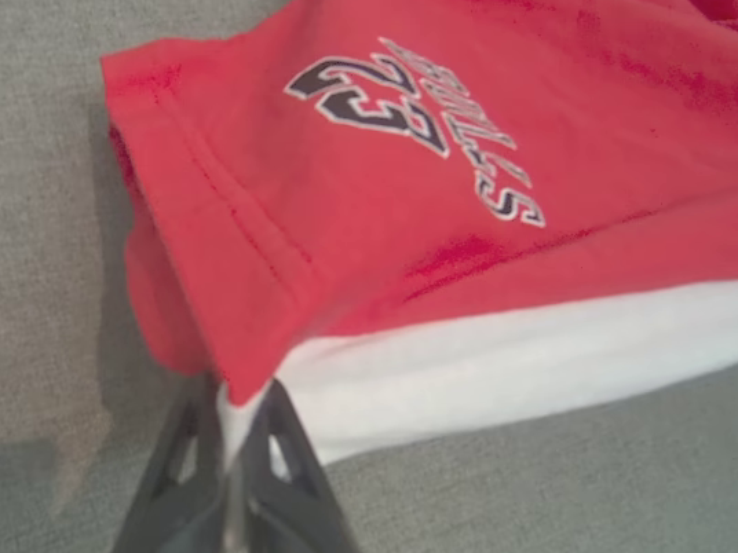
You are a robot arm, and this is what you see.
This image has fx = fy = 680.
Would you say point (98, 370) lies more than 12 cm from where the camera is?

yes

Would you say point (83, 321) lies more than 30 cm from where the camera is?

no

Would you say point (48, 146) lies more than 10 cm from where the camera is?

yes

